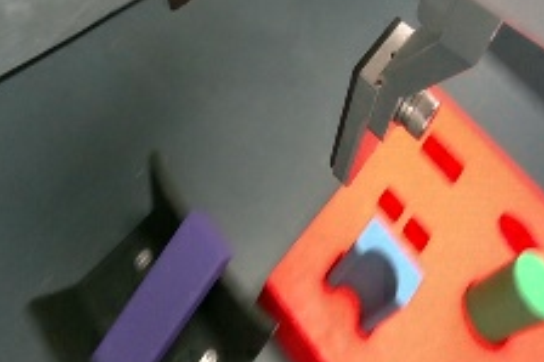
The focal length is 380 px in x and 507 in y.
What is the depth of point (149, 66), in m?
0.387
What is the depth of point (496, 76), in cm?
46.9
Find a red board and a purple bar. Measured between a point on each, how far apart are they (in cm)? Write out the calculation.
Red board: pixel (452, 198), depth: about 31.8 cm
Purple bar: pixel (197, 256), depth: about 23.6 cm
Difference across the image: about 20.7 cm
Depth difference = 31.8 - 23.6 = 8.2 cm
Distance = sqrt(difference across the image^2 + depth difference^2) = sqrt(20.7^2 + 8.2^2) = 22.3 cm
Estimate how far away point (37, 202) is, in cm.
31.0
